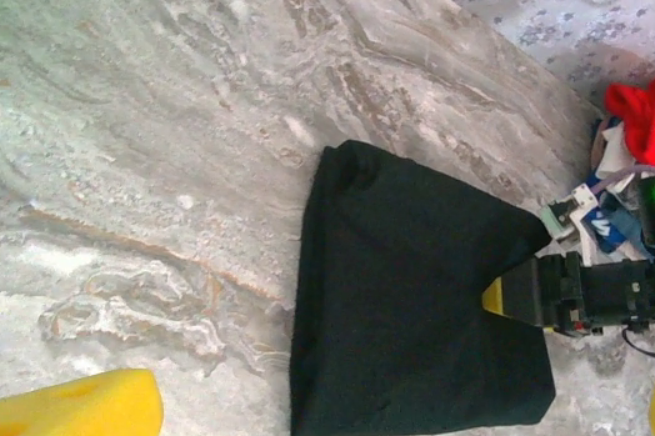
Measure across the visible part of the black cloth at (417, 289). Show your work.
True size: about 22.7 cm
Edges: (412, 161), (423, 432)
Apparent size = sqrt((423 - 412)^2 + (432 - 161)^2) = 271 px
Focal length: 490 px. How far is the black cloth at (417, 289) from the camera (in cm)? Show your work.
Depth = focal length * true size / apparent size = 490 * 22.7 / 271 = 41.0 cm
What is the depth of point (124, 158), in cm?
31.3
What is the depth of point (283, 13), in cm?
42.2
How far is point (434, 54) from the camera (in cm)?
54.6
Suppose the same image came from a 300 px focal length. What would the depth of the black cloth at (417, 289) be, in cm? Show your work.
Depth = focal length * true size / apparent size = 300 * 22.7 / 271 = 25.1 cm
